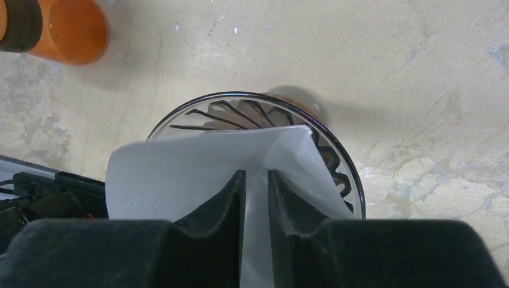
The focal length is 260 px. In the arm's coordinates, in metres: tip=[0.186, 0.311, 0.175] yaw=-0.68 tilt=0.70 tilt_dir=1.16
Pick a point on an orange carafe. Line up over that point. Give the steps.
Orange carafe: at (53, 29)
Spot straight below the gripper: (256, 174)
Error right in the image ≈ -0.236 m
Error up in the image ≈ 0.109 m
Image right, in the arm's axes = (cos(yaw), sin(yaw)) = (cos(-0.68), sin(-0.68)) = (0.778, -0.629)
Image up, in the arm's axes = (-sin(yaw), cos(yaw)) = (0.629, 0.778)
Move = error right · image right + error up · image up = -0.236 · (0.778, -0.629) + 0.109 · (0.629, 0.778) = (-0.115, 0.233) m
Goal = tip + move = (0.186, 0.311) + (-0.115, 0.233) = (0.071, 0.544) m
Distance to move = √((-0.115)² + 0.233²) = 0.260 m
Already lined up (within 0.02 m)? 0.260 ≥ 0.02, so no
